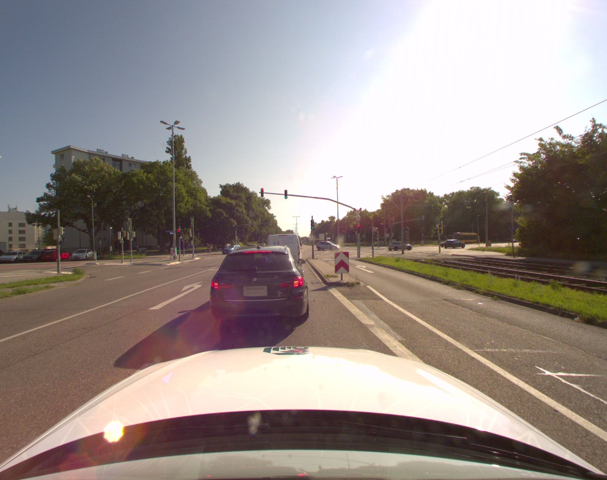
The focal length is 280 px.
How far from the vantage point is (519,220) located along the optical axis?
31.3 meters

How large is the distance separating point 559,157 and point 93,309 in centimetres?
3316

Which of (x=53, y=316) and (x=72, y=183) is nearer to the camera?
(x=53, y=316)

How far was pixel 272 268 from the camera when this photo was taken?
472cm

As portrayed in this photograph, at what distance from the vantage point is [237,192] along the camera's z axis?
67.2 m

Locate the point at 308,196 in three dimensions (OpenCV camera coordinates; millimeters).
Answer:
(319, -4156, 27101)

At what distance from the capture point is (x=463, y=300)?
7.63 meters

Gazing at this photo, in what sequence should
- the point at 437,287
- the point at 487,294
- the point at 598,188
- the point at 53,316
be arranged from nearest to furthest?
1. the point at 53,316
2. the point at 487,294
3. the point at 437,287
4. the point at 598,188

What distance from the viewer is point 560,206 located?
2449 centimetres

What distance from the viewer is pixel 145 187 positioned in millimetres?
46075

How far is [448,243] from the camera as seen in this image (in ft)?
176

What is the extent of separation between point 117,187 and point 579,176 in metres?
61.4

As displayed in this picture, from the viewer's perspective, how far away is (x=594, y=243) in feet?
78.5

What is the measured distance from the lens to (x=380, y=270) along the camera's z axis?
14.5 m

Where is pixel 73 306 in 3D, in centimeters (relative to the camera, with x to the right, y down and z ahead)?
(-635, 178, 710)

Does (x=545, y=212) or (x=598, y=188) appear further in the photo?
(x=545, y=212)

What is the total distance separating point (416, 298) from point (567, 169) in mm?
24612

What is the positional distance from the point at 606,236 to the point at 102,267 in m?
39.5

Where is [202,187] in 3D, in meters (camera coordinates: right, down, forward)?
(-22.41, -11.45, 59.06)

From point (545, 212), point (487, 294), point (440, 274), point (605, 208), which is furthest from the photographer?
point (545, 212)

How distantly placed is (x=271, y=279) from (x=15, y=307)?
26.1ft

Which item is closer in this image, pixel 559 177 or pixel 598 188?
pixel 598 188

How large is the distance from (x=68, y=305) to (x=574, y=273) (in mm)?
20426
